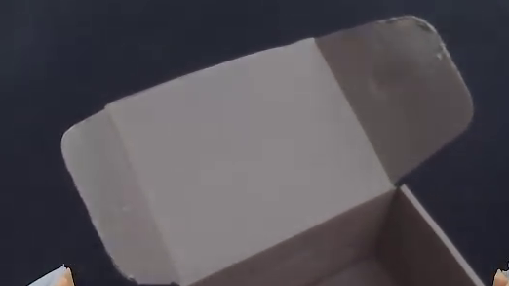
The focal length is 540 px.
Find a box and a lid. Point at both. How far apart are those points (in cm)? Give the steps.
Box: pixel (234, 183), depth ≈ 34.0 cm
Lid: pixel (206, 168), depth ≈ 33.8 cm
Gap across the image ≈ 2.0 cm
Depth gap = 34.0 − 33.8 = 0.2 cm
Straight-line distance = √(gap across the image² + depth gap²) = √(2.0² + 0.2²) = 2.0 cm
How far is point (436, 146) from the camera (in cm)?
33.3
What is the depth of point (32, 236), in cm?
42.8
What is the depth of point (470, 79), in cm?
59.2
